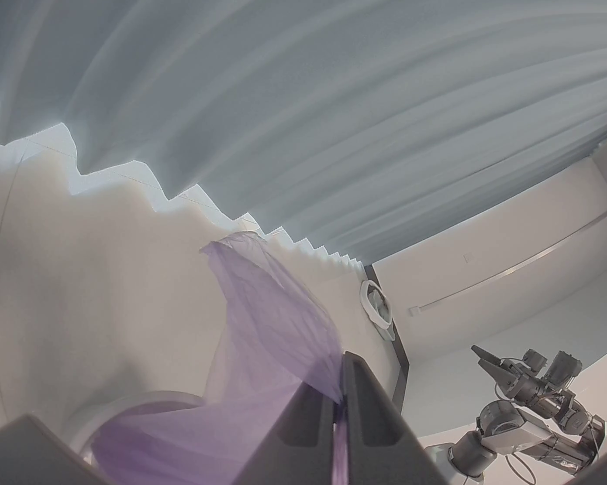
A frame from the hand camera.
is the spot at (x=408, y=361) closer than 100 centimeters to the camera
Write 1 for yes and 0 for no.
0
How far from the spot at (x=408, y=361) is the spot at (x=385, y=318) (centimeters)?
55.5 centimeters
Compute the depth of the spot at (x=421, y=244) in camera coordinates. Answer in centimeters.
180.5 centimeters
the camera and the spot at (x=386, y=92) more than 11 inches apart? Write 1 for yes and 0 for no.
1
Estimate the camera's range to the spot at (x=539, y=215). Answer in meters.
1.288 meters
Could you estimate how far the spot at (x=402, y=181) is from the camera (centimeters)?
81.9 centimeters
